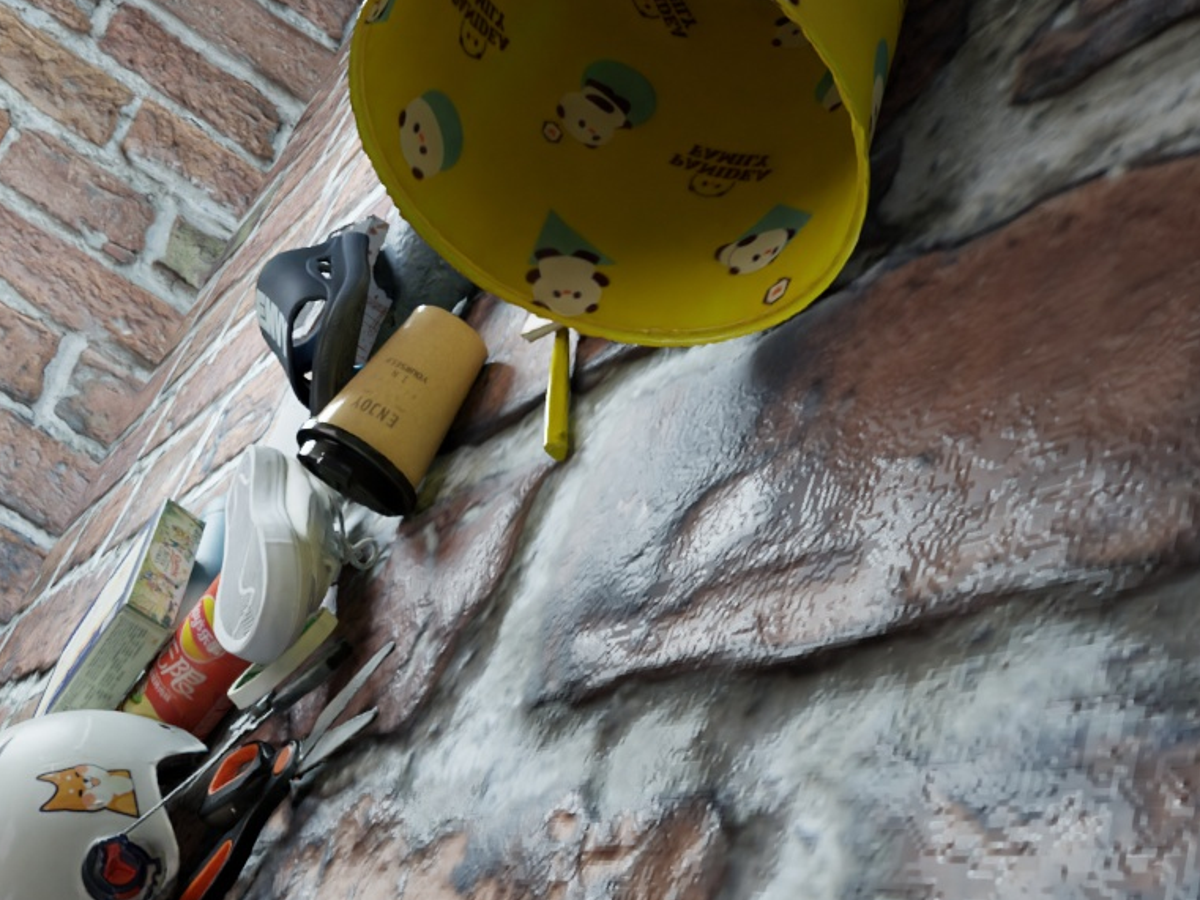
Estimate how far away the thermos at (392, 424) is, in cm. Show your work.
Edges: (439, 306), (345, 498)
Physical span across the line of sight ≈ 14.3 cm
Span in the image = √((439 - 345)² + (498 - 306)²) = 214 px
Focal length ≈ 1450 px
Distance = focal length · physical span / span in the image = 1450 · 14.3 / 214 = 96.9 cm
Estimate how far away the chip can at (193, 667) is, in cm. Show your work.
Edges: (219, 577), (122, 710)
Physical span across the line of sight ≈ 12.2 cm
Span in the image = √((219 - 122)² + (710 - 577)²) = 165 px
Distance = focal length · physical span / span in the image = 1450 · 12.2 / 165 = 107.2 cm
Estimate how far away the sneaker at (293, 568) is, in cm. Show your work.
Edges: (337, 495), (214, 631)
Physical span across the line of sight ≈ 12.4 cm
Span in the image = √((337 - 214)² + (631 - 495)²) = 183 px
Distance = focal length · physical span / span in the image = 1450 · 12.4 / 183 = 98.3 cm
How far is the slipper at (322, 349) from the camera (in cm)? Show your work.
Edges: (344, 231), (311, 415)
Physical span across the line of sight ≈ 14.1 cm
Span in the image = √((344 - 311)² + (415 - 231)²) = 187 px
Distance = focal length · physical span / span in the image = 1450 · 14.1 / 187 = 109.3 cm
